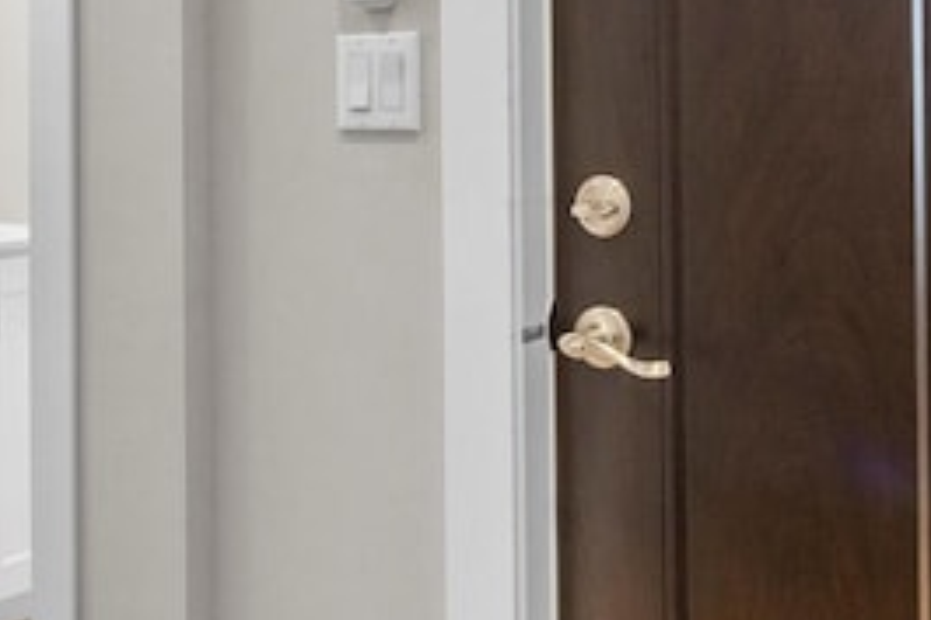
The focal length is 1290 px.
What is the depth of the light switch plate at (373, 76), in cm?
155.1
